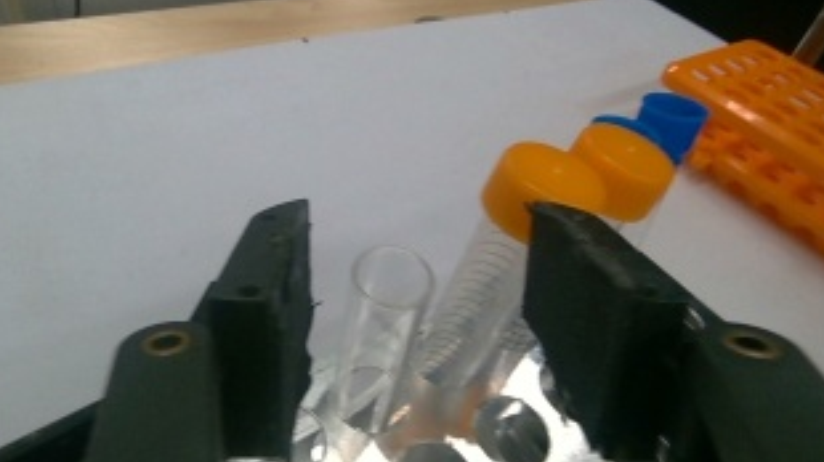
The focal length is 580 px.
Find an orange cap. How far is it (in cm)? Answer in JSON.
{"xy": [538, 173], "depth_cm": 9.6}
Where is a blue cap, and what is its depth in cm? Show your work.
Pixel: (673, 112)
Opposite edges: (641, 107), (695, 137)
Span in the image = √((695 - 641)² + (137 - 107)²) = 62 px
Physical span ≈ 1.5 cm
Distance from the camera = focal length · physical span / span in the image = 580 · 1.5 / 62 = 14.0 cm
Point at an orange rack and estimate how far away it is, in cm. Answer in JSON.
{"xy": [806, 147], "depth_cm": 31.7}
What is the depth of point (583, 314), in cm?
8.2
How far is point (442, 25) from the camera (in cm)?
45.6
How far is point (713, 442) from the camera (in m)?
0.063
